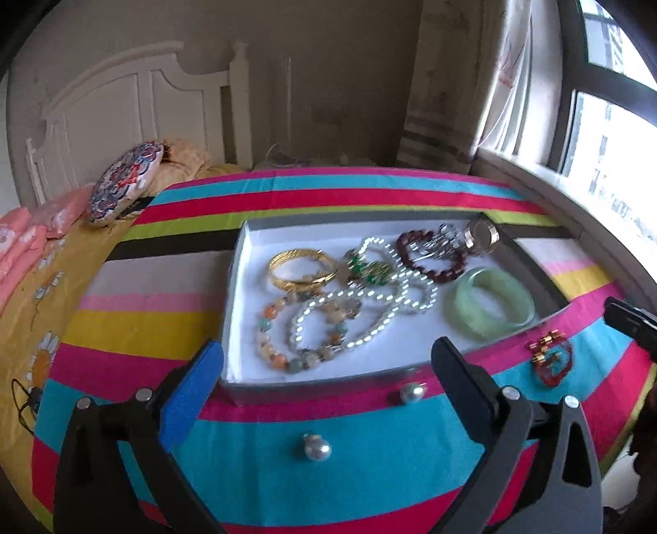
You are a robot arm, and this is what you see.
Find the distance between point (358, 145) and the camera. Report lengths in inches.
Seen from the camera, point (358, 145) lies at a depth of 41.4 inches.
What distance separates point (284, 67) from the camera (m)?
The distance between the lens and point (284, 67) is 0.775 meters.
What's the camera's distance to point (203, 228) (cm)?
The distance from the camera to point (203, 228) is 29.4 centimeters.
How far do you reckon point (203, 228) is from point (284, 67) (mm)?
Going straight from point (203, 228) to point (284, 67) covers 911 millimeters.
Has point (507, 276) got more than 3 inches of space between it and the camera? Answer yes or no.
yes
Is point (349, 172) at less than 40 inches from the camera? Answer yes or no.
yes
